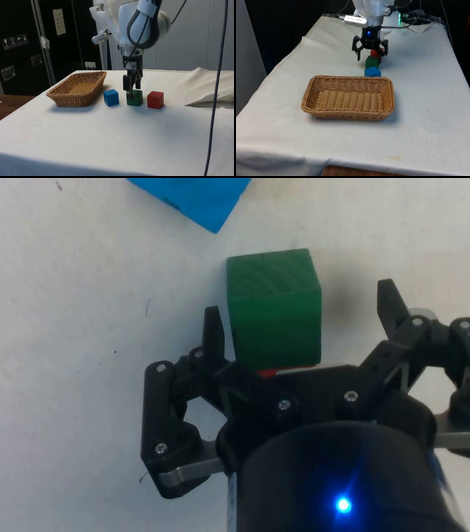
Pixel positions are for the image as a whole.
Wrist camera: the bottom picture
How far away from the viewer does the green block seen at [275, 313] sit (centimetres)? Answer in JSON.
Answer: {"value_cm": 22.4}
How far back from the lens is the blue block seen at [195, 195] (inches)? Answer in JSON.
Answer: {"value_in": 7.6}
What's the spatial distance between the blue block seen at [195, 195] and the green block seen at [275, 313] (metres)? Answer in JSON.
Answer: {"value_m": 0.068}
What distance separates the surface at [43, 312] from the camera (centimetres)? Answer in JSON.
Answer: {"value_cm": 28.4}
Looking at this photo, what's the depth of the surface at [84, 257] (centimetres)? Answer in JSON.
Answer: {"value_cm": 26.1}
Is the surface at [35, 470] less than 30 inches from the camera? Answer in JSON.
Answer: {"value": true}
